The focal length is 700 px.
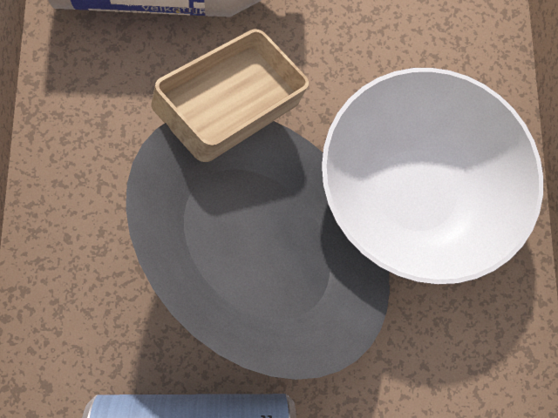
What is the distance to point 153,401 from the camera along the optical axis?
1.343 ft

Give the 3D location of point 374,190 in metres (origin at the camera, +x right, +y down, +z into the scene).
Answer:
(0.068, -0.013, 0.499)

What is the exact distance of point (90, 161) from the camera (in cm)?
49.3

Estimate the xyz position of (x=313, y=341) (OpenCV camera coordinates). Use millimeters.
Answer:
(21, 79, 417)

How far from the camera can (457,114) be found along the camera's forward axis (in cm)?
49.9

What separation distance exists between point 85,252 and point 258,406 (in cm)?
16.1

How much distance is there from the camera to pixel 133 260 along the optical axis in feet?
1.567

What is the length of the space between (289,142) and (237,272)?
4.51 inches

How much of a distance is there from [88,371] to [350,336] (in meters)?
0.171

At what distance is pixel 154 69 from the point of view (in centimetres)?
51.4

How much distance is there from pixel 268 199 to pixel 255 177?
0.71 inches

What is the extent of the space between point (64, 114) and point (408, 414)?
0.315m

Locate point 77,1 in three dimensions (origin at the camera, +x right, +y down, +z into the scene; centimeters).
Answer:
(-13.8, -14.3, 48.4)

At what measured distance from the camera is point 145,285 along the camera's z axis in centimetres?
47.4

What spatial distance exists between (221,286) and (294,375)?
0.219ft

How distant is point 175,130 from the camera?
43.1cm

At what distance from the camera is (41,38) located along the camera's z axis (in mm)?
513

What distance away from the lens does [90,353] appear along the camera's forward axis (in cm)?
46.0
